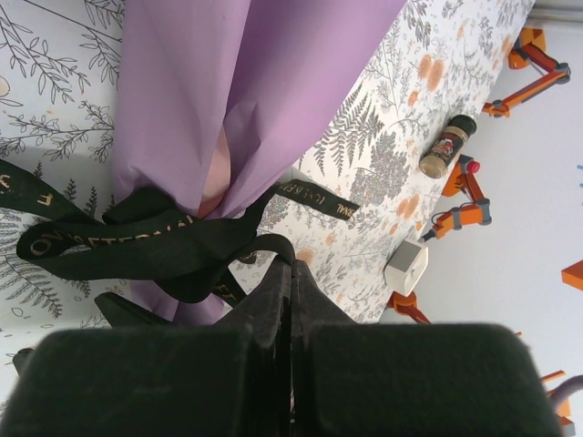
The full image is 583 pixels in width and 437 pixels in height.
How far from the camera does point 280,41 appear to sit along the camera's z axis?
181 mm

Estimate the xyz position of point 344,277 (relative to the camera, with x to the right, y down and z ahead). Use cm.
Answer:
(8.4, 8.6, 52.6)

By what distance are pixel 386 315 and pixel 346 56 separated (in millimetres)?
713

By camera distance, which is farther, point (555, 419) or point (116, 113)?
point (116, 113)

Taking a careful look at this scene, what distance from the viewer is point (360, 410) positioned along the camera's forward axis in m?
0.03

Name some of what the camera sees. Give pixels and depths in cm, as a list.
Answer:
- paper [229, 82]: 15.3 cm

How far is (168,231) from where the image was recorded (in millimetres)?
198

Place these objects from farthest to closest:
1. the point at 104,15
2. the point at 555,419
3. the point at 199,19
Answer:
1. the point at 104,15
2. the point at 199,19
3. the point at 555,419

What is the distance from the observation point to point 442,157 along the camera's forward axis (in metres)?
0.53

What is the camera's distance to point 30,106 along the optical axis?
0.17 meters

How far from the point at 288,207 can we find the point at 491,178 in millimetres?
547

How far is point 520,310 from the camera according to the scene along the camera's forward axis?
66.1cm

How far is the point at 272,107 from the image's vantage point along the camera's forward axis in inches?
7.46

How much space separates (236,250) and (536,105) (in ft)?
2.35

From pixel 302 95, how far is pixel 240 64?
0.122 ft

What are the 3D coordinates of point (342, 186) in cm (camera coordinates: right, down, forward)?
(6.3, -3.8, 41.3)

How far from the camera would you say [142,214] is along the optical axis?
0.647ft

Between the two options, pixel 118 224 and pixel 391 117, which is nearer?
pixel 118 224
